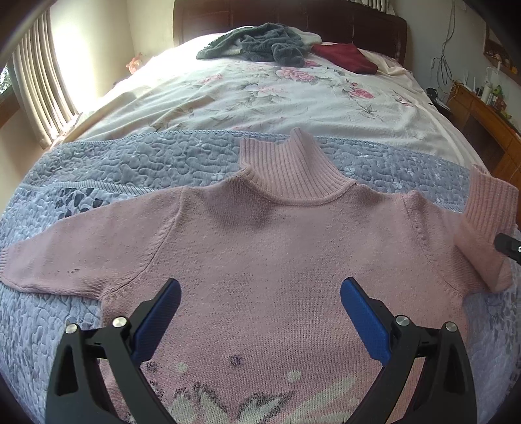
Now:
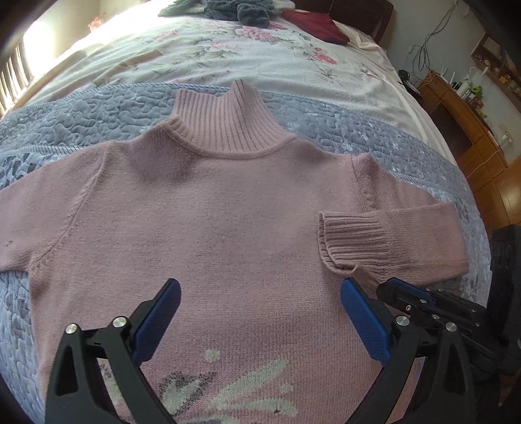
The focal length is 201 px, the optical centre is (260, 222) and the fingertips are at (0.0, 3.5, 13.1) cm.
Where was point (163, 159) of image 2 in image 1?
[242, 207]
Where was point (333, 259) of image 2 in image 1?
[394, 290]
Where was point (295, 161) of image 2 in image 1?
[356, 205]
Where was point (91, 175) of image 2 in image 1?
[169, 217]
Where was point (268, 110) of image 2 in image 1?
[326, 156]
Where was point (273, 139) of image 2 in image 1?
[336, 186]
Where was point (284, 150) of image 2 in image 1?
[347, 195]
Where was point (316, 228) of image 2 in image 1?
[379, 263]
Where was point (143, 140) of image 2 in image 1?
[221, 188]
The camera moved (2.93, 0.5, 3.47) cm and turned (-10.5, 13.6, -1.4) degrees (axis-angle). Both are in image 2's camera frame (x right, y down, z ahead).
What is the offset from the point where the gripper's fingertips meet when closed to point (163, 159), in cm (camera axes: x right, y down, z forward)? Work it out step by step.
In image 1: (242, 207)
Lens distortion: too large to triangulate
Depth by eye ~ 20.2 cm
Right of the camera ~ -11.1 cm
Down from the camera ~ -7.1 cm
Offset = (right, down, depth) - fingertips = (-11.1, -7.1, 20.2) - (0.0, 3.5, 13.1) = (-11.1, -10.6, 7.1) cm
Would closing now pinch that exact spot? no
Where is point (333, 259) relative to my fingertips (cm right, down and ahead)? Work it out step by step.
In image 1: (394, 290)
Lens distortion: too large to triangulate
Depth by eye ~ 18.4 cm
Right of the camera ~ 7.1 cm
Down from the camera ~ 3.6 cm
Offset = (right, down, depth) - fingertips = (7.1, 3.6, 18.4) - (0.0, 3.5, 13.1) = (7.1, 0.1, 5.3) cm
Would closing now pinch that exact spot? no
